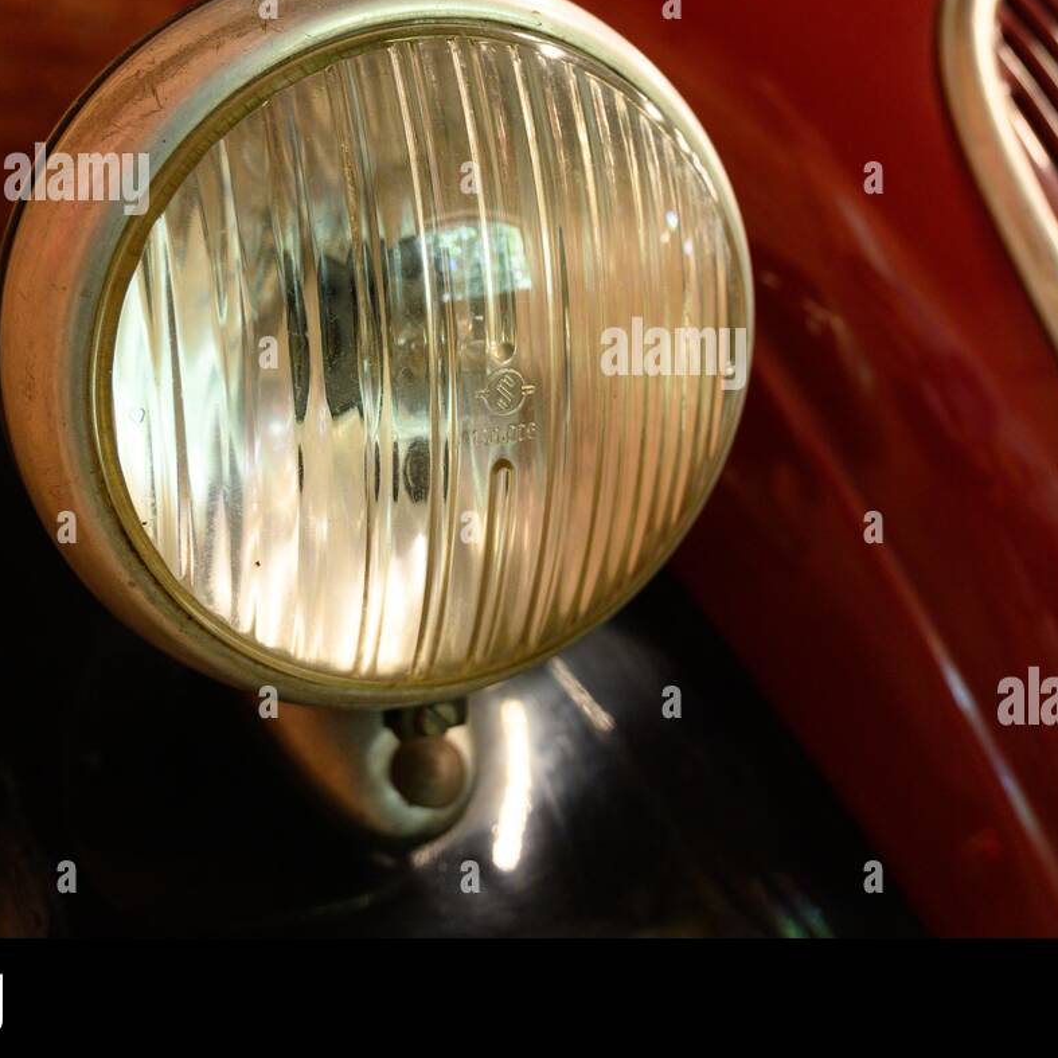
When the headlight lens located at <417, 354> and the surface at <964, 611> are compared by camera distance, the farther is the surface at <964, 611>.
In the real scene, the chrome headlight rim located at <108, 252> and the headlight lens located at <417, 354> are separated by 3 inches, point to point.
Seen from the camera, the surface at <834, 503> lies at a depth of 31 inches.
